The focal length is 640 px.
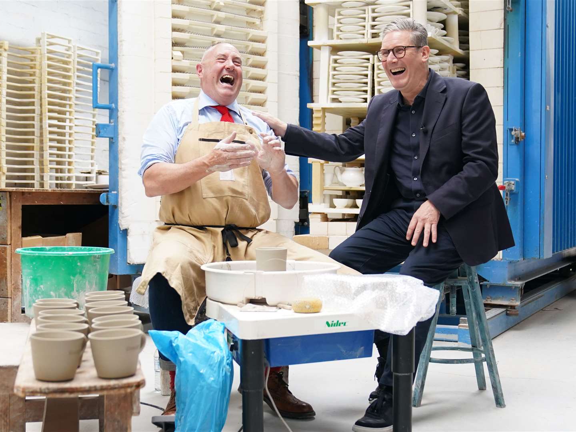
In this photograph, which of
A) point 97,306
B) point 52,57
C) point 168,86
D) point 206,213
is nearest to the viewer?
point 97,306

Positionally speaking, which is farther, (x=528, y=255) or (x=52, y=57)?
(x=52, y=57)

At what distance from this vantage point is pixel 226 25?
535 centimetres

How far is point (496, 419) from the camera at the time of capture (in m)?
3.10

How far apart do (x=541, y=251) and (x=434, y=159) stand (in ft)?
7.59

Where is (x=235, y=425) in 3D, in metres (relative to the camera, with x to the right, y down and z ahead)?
(-0.24, 0.97, 2.96)

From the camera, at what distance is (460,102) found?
3.25 metres

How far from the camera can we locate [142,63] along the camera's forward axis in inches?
193

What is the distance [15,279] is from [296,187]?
9.32 feet

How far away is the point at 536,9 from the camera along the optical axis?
4.90 meters

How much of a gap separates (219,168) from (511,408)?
1.93 metres

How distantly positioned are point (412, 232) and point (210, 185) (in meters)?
1.03

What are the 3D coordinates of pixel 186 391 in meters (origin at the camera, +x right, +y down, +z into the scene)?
(-0.34, 0.59, 2.15)

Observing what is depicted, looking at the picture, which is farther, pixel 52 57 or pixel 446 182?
pixel 52 57

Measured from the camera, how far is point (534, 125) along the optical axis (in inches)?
196

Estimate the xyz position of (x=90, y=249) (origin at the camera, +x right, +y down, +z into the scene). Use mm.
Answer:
(-906, 155, 2921)

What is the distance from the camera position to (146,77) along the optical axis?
16.2 ft

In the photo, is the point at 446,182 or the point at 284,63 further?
the point at 284,63

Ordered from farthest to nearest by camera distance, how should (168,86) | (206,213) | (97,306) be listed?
(168,86)
(206,213)
(97,306)

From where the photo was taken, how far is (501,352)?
14.7ft

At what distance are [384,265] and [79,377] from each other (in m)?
2.06

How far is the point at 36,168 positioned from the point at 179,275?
5668 millimetres

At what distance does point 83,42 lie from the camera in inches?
371
